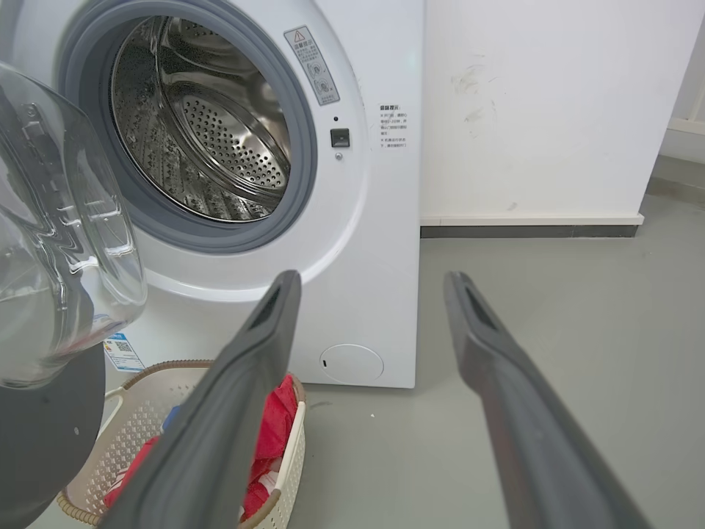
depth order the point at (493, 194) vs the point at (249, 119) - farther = The point at (493, 194)
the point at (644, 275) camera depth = 90.9 centimeters
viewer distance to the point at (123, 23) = 40.7 centimeters
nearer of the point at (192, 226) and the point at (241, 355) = The point at (241, 355)
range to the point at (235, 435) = 7.1 centimeters
